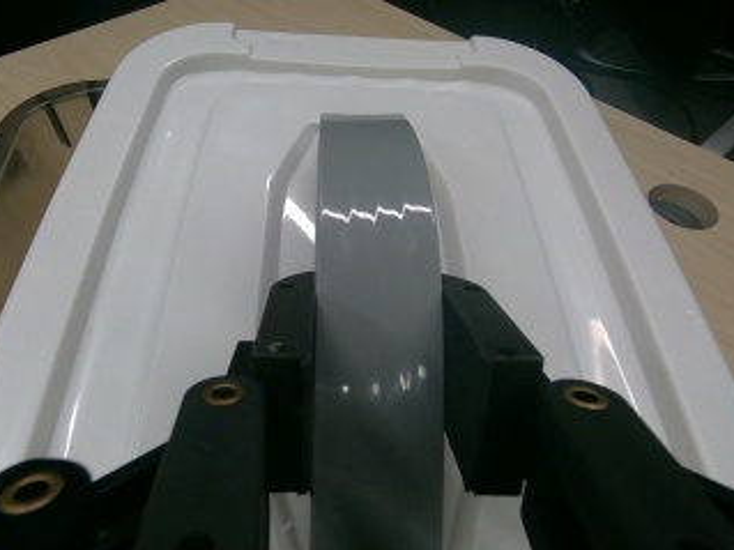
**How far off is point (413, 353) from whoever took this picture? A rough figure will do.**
8 centimetres or so.

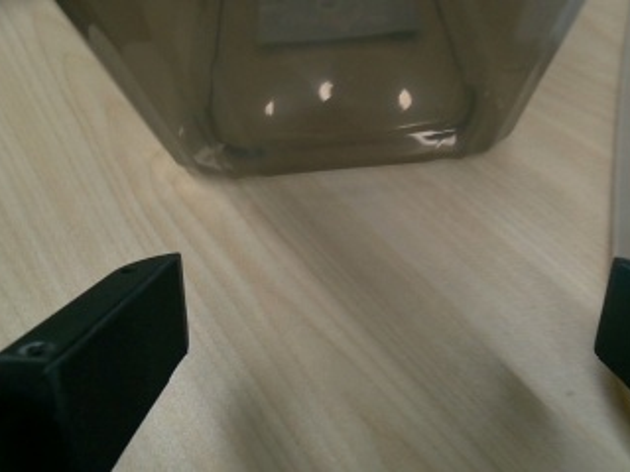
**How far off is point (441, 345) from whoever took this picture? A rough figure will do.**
11 centimetres or so.

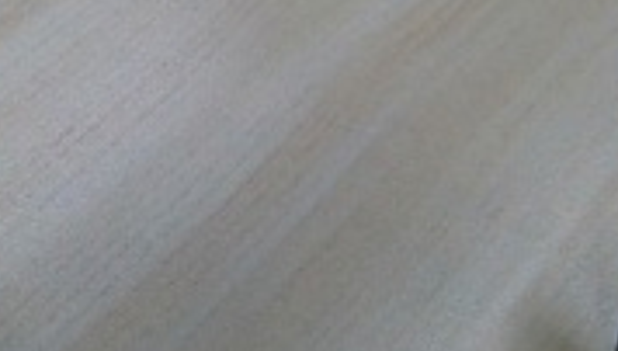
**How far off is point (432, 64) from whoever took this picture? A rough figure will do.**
13 centimetres or so.

